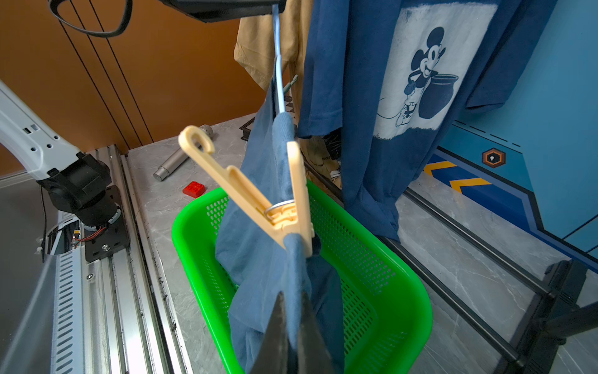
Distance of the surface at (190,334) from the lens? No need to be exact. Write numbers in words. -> Three hundred thirty-one millimetres
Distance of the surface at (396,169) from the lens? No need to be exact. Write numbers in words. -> Four hundred seventy-five millimetres
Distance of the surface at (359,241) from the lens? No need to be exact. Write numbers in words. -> Three hundred sixty-one millimetres
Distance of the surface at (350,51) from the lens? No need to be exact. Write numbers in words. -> Two hundred eighty millimetres
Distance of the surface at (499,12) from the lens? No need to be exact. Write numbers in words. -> Three hundred nineteen millimetres
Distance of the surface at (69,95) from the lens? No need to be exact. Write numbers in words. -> Five hundred sixty-one millimetres
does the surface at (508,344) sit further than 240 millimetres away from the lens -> Yes
